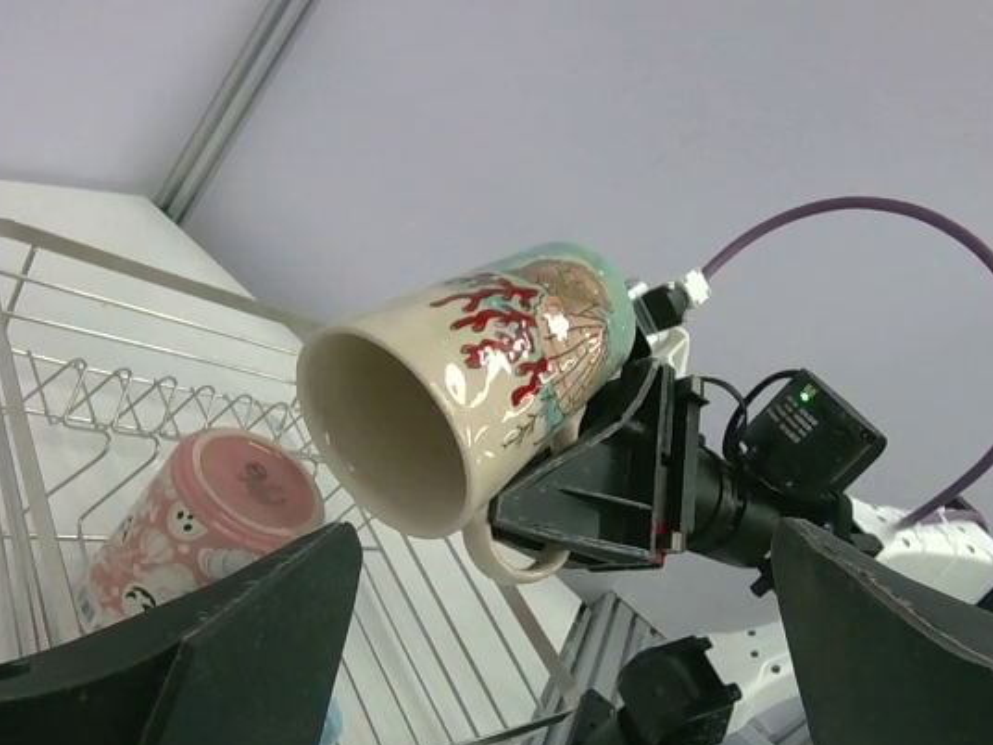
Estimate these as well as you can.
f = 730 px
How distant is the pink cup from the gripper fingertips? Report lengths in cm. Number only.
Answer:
26.6
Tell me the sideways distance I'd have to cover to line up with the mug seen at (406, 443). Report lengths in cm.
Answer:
left by 6.4
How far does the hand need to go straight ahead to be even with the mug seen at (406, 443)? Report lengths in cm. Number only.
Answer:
11.1
